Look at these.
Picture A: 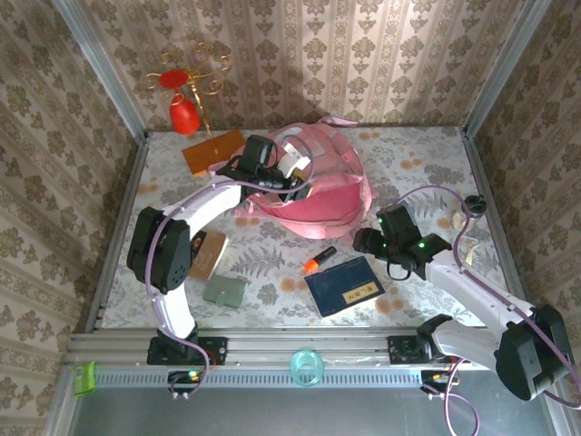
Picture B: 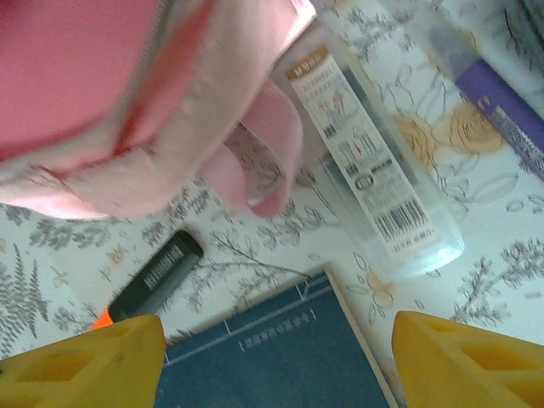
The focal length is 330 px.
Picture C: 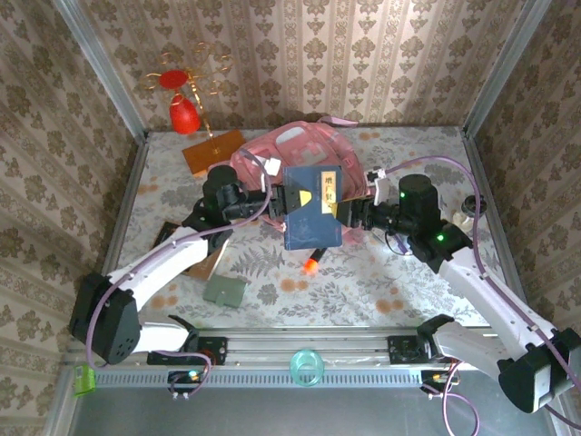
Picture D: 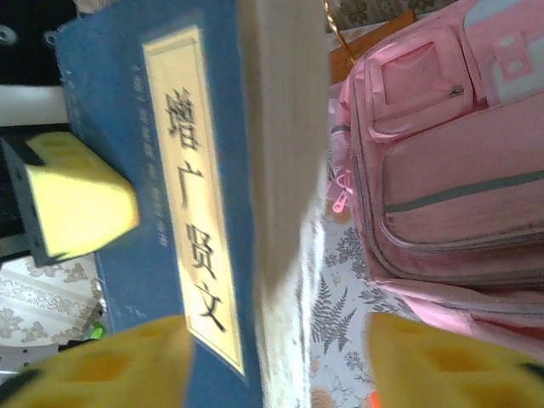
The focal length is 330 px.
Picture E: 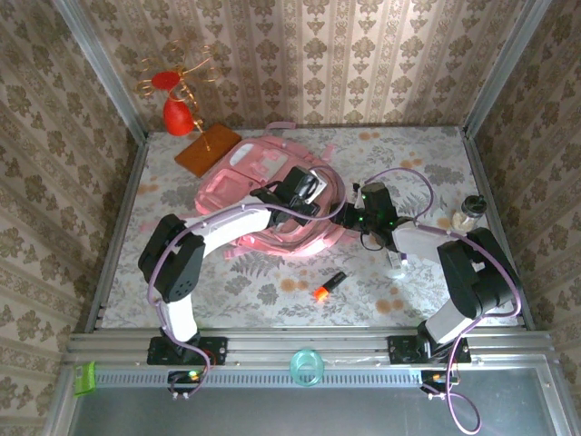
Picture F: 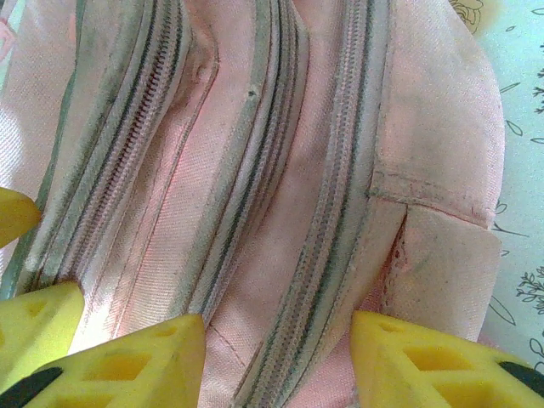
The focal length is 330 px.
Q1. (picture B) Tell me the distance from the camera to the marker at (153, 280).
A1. 20.4cm

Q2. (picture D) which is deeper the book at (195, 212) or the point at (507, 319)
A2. the point at (507, 319)

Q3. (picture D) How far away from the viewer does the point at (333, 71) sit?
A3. 60.8cm

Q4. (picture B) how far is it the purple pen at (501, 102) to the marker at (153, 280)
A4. 20.5cm

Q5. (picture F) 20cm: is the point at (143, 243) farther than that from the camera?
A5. no

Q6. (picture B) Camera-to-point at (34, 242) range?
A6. 26.4cm

